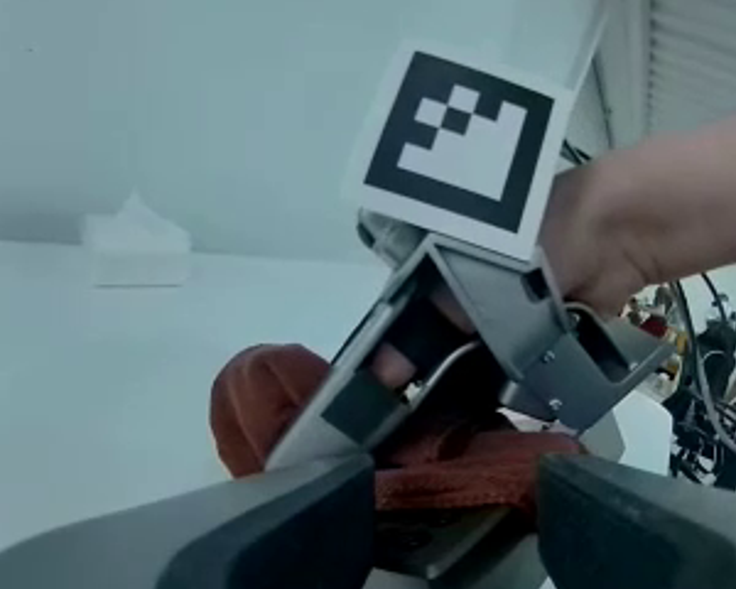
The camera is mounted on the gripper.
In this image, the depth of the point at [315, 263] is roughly 25 in.
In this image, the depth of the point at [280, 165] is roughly 26 in.
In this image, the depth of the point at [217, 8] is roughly 17 in.
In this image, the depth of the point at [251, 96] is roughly 21 in.
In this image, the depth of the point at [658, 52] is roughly 75 in.
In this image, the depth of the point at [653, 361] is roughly 5 in.
